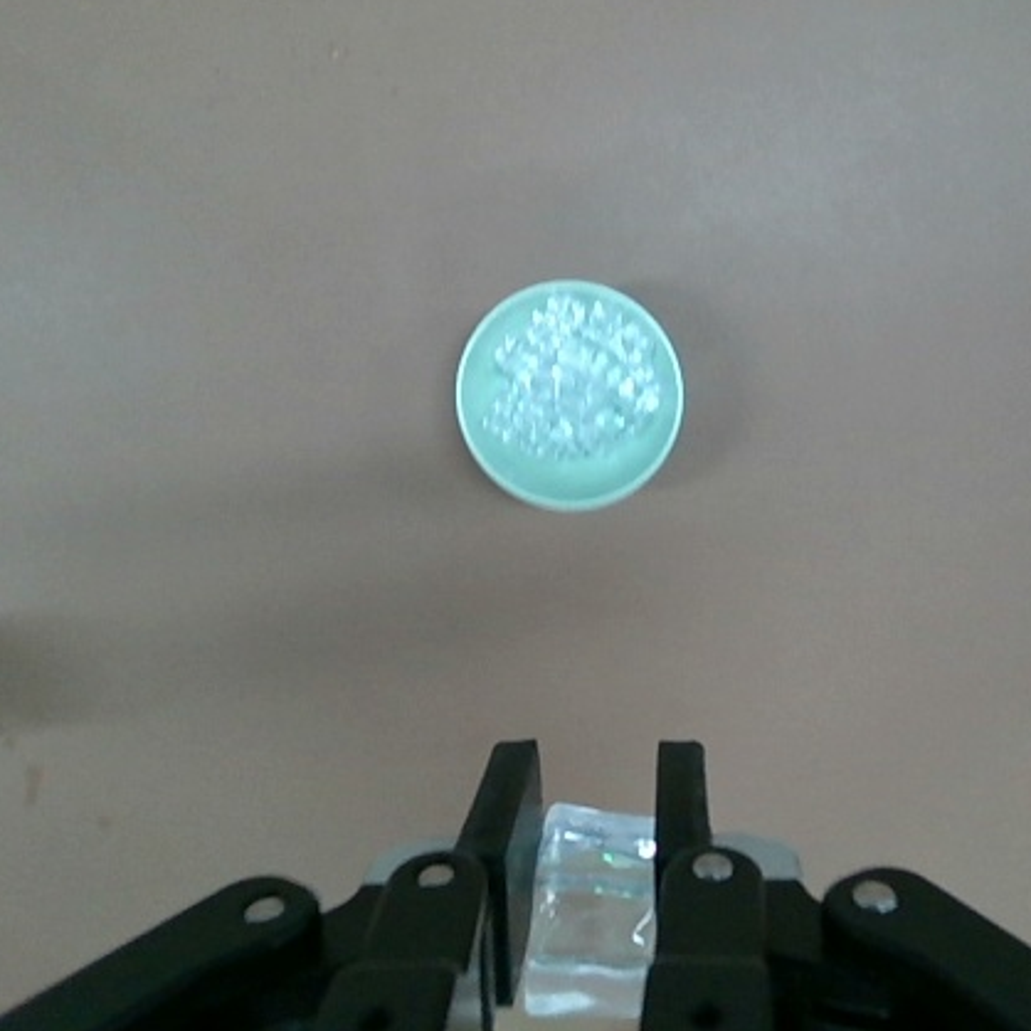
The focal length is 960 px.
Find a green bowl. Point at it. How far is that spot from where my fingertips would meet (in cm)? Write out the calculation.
Where the fingertips would meet: pixel (596, 793), depth ≈ 16.4 cm
Green bowl: pixel (563, 484), depth ≈ 59.5 cm
Forward = object depth - fingertip depth = 59.5 - 16.4 = 43.1 cm
Right of the fingertips ≈ -4.9 cm
Down from the fingertips ≈ -3.5 cm
Distance = sqrt(forward^2 + right^2 + down^2) = sqrt(43.1^2 + (-4.9)^2 + (-3.5)^2) = 43.5 cm
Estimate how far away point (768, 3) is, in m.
0.580
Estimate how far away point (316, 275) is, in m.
0.605
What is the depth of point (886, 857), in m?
0.675
